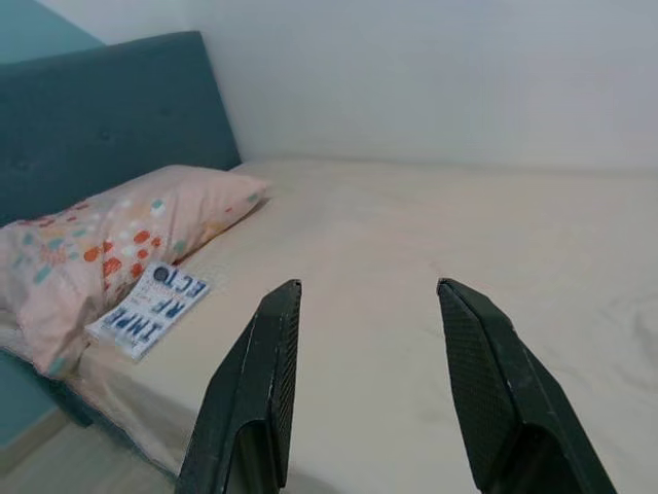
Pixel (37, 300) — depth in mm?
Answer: 765
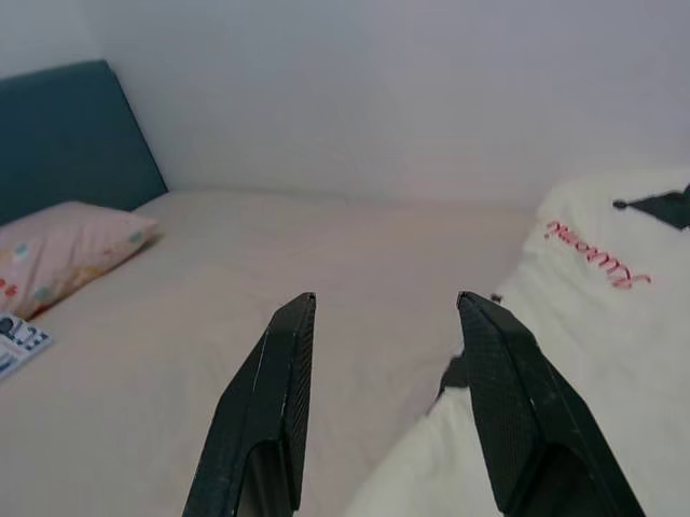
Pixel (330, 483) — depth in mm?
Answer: 451
